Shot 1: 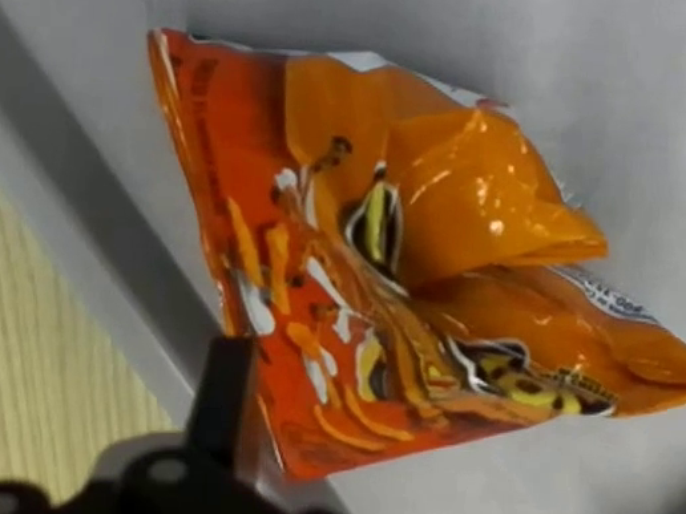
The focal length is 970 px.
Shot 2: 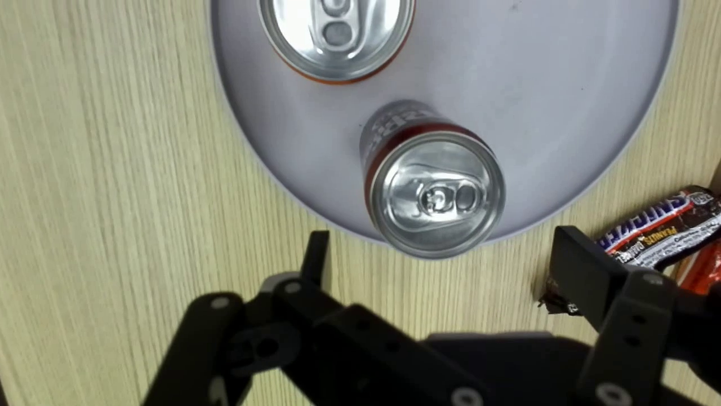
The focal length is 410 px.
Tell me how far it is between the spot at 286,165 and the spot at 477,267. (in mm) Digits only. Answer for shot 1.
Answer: 45
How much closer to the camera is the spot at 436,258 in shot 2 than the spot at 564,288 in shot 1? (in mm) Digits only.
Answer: 37
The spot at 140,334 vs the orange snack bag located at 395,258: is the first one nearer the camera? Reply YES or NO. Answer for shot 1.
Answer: NO
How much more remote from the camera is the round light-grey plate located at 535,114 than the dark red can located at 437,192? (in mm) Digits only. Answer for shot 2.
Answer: 96
